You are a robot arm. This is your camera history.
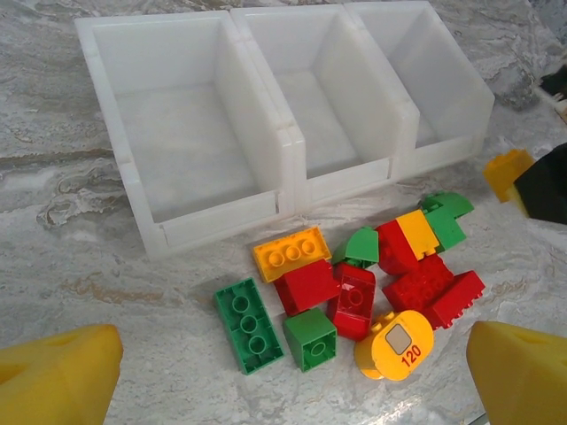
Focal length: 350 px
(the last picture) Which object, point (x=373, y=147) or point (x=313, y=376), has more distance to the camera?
My answer is point (x=373, y=147).
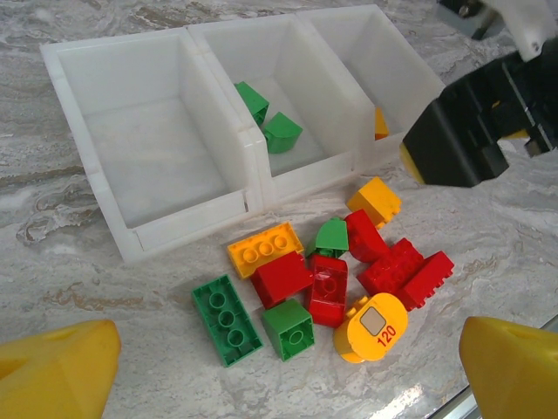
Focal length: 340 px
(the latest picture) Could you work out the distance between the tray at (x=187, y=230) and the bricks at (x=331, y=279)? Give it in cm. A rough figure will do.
13 centimetres or so.
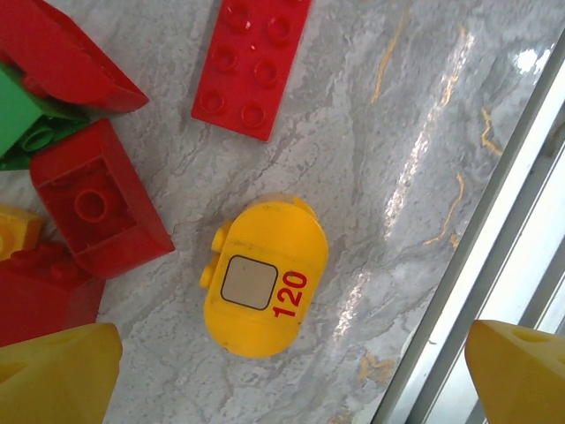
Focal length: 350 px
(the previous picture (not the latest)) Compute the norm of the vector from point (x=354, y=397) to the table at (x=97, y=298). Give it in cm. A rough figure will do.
About 22 centimetres.
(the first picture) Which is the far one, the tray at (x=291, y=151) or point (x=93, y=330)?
Looks like the tray at (x=291, y=151).
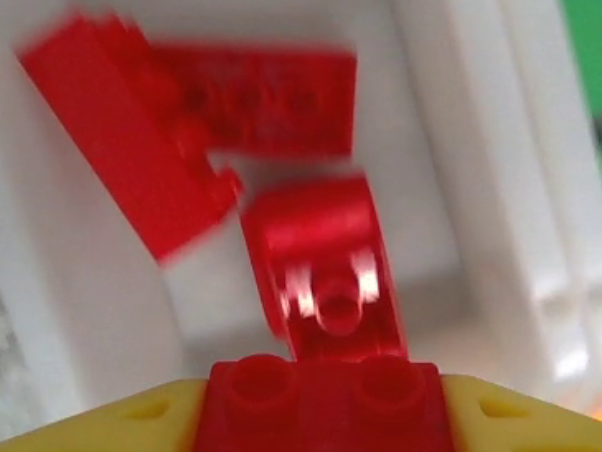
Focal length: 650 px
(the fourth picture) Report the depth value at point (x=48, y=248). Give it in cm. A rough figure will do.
The depth is 15 centimetres.
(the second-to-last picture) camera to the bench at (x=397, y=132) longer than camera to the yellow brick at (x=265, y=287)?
yes
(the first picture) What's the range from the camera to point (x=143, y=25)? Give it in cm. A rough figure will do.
The depth is 27 centimetres.
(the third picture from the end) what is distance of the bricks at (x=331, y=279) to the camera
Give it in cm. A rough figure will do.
The camera is 30 centimetres from the bricks at (x=331, y=279).
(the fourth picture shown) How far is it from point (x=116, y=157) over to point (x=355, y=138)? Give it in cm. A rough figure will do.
8 centimetres
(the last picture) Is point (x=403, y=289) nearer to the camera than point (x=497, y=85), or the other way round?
Point (x=497, y=85) is nearer.
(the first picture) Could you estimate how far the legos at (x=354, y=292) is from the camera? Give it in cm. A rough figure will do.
Approximately 29 centimetres.
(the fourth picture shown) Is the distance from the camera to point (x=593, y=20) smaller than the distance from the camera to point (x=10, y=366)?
yes
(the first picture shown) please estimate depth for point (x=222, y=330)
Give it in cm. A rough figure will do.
I'd estimate 27 centimetres.
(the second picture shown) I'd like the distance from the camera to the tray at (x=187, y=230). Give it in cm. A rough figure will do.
Around 27 centimetres.
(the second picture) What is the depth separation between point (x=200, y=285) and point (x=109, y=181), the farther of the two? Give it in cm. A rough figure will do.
4 centimetres.
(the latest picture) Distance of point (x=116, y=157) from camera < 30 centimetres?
yes
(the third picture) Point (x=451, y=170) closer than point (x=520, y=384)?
no
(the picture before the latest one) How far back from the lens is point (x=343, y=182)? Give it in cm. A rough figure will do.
Its depth is about 16 centimetres.
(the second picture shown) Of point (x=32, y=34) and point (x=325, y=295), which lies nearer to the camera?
Point (x=325, y=295).
